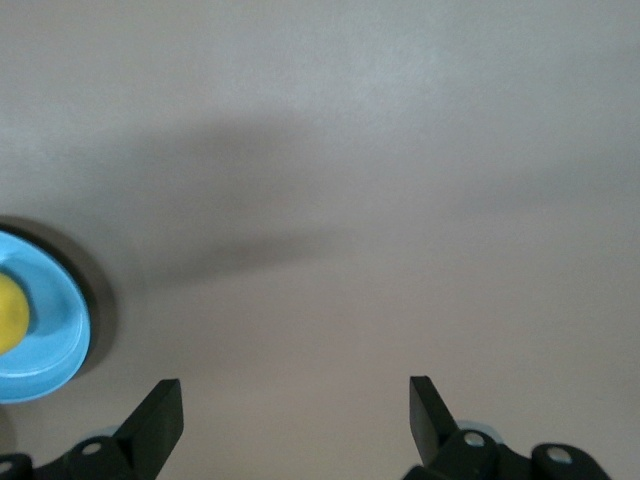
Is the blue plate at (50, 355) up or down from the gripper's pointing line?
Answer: down
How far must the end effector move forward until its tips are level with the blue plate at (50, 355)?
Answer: 24.8 cm
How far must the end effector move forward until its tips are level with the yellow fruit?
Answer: 20.4 cm
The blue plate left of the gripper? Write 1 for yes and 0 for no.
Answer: 1
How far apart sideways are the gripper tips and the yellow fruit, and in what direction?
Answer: left: 28.2 cm
